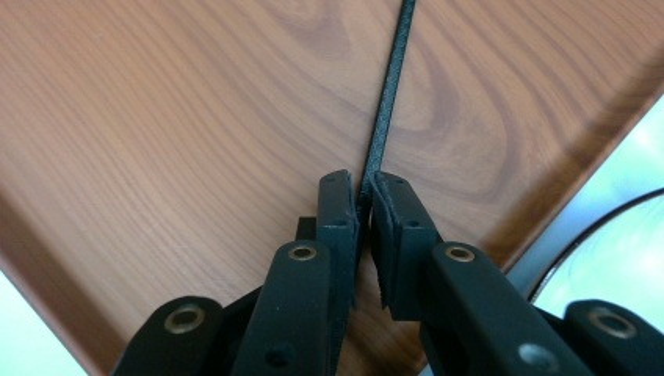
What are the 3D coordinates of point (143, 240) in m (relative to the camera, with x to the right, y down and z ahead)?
(-0.059, 0.017, 0.107)

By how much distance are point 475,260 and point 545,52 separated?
0.354ft

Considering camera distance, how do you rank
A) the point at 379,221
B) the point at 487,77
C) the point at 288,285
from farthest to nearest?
the point at 487,77
the point at 379,221
the point at 288,285

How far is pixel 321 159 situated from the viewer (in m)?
0.12

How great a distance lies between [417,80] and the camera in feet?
0.41

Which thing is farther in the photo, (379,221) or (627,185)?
(627,185)

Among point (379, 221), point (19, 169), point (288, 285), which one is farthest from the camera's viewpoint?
point (19, 169)

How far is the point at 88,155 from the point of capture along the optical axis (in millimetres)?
109

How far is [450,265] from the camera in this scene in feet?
0.22

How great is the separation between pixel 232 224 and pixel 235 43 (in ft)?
0.21

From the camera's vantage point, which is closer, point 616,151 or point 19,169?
point 19,169

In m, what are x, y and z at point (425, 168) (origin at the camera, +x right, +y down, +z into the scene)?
(0.033, -0.007, 0.119)

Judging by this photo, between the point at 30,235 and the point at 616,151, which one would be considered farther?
the point at 616,151

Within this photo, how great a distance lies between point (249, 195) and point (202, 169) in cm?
1.8

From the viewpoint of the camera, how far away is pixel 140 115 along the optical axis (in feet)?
0.37

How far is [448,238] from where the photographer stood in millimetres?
115

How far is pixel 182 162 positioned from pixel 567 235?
13.6 cm

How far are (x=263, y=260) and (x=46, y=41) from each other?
0.10m

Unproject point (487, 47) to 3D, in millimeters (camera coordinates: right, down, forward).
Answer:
(60, -54, 130)

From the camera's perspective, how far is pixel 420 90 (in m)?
0.12

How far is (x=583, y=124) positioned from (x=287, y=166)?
0.370 feet

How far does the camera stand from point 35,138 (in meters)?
0.11

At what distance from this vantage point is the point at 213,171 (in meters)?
0.11
